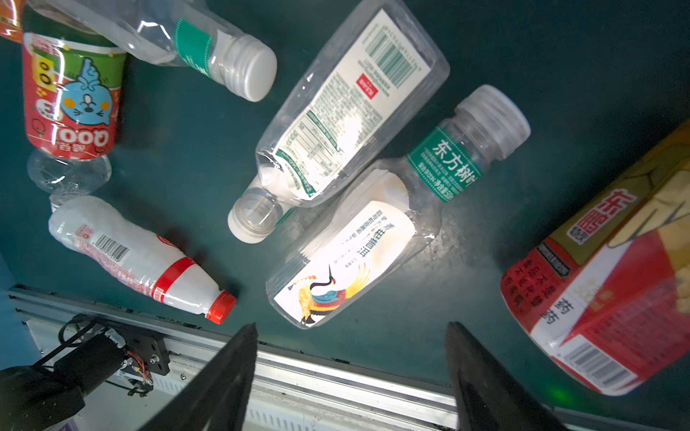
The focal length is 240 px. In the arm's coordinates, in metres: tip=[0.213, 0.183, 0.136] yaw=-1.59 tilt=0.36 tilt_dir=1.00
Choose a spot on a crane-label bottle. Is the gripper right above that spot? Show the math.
Crane-label bottle: at (343, 261)
Where the gripper would land: (375, 253)
Gap right in the image ≈ -0.020 m
Gap up in the image ≈ -0.007 m
Image right, in the arm's axes = (cos(yaw), sin(yaw)) = (cos(-1.59), sin(-1.59)) = (-0.019, -1.000)
Image up, in the arm's axes = (-sin(yaw), cos(yaw)) = (1.000, -0.019)
Move = gap right × image right + gap up × image up = -0.020 × (-0.019, -1.000) + (-0.007) × (1.000, -0.019) = (-0.007, 0.020) m
Target = tip + move = (0.213, 0.183) + (-0.007, 0.020) = (0.206, 0.203) m
Distance to move = √((-0.007)² + 0.020²) = 0.021 m
Lined up (within 0.02 m)? 0.021 ≥ 0.02, so no
